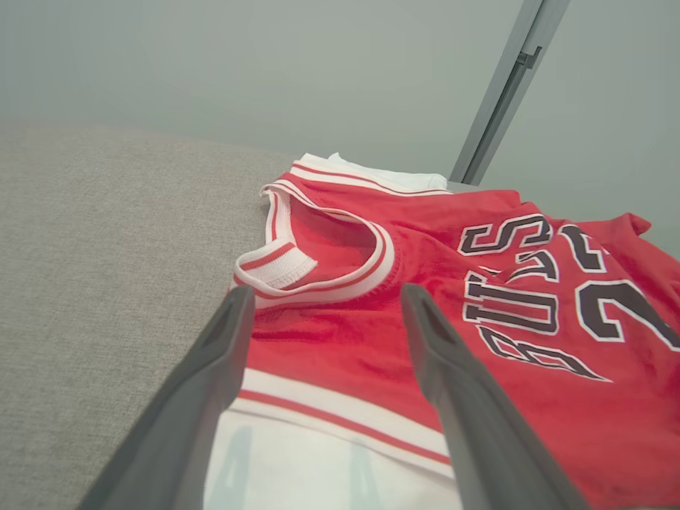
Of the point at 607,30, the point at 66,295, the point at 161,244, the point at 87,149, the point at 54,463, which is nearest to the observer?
the point at 54,463

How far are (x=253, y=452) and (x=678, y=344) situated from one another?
23.6 centimetres

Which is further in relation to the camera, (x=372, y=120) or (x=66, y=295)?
(x=372, y=120)

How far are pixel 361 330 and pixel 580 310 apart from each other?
13.7 centimetres

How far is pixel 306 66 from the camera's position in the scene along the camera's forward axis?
0.57 m

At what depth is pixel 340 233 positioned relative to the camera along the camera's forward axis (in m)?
0.24

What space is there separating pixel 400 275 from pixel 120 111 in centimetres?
59.8

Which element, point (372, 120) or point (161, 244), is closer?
point (161, 244)

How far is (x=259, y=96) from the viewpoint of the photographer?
59.1cm

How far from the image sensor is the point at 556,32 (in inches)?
22.96

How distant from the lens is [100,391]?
14.5 cm

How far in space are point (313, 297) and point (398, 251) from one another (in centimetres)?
6.1

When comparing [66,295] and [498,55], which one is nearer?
[66,295]

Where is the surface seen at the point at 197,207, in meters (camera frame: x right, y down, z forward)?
(-0.101, -0.033, 0.259)

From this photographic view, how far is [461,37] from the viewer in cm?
57.0

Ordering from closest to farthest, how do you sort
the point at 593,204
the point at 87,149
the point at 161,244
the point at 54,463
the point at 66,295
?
1. the point at 54,463
2. the point at 66,295
3. the point at 161,244
4. the point at 87,149
5. the point at 593,204

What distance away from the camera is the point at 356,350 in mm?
173

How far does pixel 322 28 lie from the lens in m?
0.54

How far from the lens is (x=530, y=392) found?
17.3cm

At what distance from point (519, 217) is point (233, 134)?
1.674 feet

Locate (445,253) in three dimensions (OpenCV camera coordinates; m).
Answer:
(0.064, -0.001, 0.226)

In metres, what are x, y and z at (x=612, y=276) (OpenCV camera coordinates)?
(0.168, 0.013, 0.225)

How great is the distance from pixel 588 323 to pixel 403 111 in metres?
0.50
